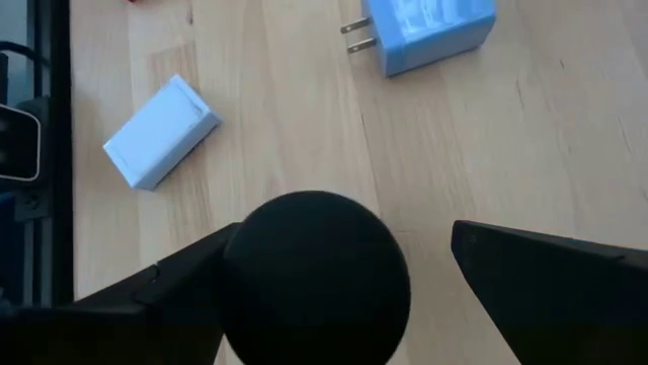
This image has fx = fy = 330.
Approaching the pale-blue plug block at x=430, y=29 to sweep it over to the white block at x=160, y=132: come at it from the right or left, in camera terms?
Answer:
Right.
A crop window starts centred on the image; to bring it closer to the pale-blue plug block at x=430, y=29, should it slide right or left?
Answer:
Right.
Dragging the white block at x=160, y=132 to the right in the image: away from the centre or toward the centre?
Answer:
Toward the centre.
